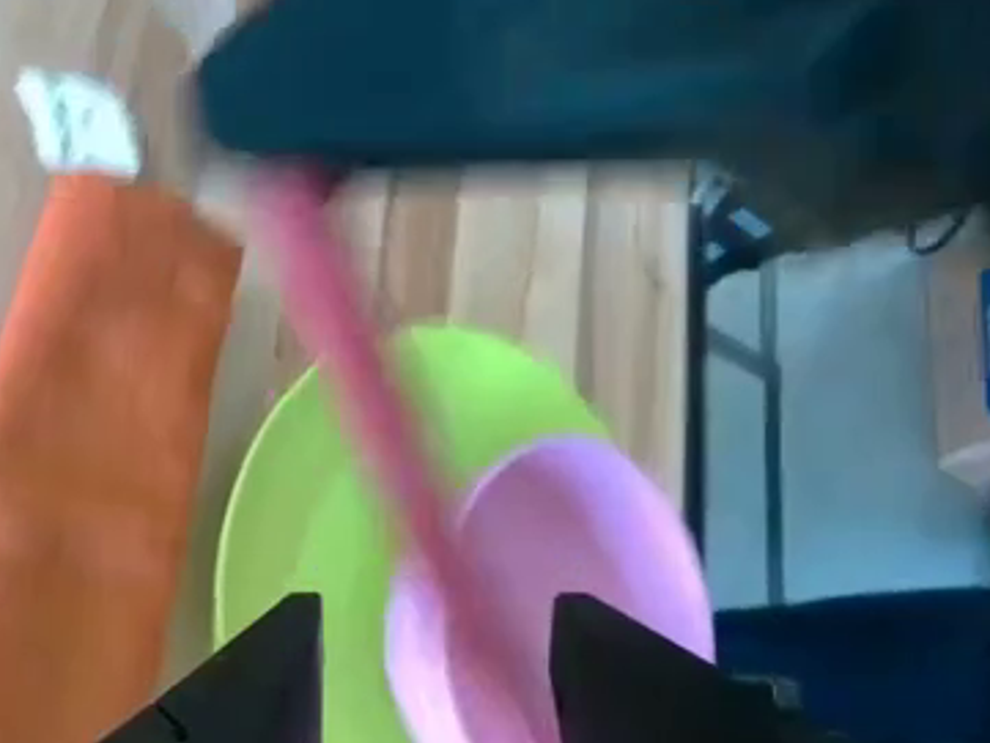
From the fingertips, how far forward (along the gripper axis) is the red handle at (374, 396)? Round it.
About 1 centimetre.
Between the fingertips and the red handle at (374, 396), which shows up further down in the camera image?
In the camera image, the fingertips appear further down.
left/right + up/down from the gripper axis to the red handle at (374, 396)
Go 10 mm to the left and 28 mm up.
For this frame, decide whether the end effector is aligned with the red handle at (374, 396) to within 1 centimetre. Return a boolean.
False
